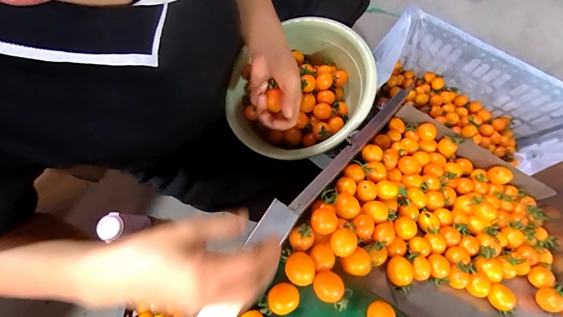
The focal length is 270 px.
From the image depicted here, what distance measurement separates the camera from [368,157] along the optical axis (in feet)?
1.361

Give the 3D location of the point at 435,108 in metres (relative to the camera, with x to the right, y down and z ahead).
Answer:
(0.413, -0.135, 0.713)

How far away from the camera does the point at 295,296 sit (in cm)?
28.7

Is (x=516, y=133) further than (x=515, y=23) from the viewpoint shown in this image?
No

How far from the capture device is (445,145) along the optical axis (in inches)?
18.47

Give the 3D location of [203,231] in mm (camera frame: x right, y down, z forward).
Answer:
(-67, 62, 229)

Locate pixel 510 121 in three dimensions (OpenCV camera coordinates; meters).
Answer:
(0.620, -0.101, 0.721)

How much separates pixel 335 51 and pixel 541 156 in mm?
575

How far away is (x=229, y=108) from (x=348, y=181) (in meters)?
0.246

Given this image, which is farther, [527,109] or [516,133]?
[516,133]

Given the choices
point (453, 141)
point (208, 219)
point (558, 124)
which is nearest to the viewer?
point (208, 219)

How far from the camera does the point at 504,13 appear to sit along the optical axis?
1004 mm

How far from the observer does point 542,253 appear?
0.409 metres

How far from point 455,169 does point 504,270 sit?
0.542 ft

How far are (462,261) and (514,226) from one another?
13.4cm

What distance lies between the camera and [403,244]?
371mm

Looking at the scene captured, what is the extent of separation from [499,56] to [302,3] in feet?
1.575

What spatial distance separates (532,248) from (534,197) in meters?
0.101

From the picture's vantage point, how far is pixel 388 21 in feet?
3.369

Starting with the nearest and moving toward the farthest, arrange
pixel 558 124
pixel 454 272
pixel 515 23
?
pixel 454 272 < pixel 558 124 < pixel 515 23

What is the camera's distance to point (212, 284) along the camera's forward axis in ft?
0.665

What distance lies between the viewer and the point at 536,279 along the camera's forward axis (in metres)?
0.396

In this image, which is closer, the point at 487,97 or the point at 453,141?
the point at 453,141
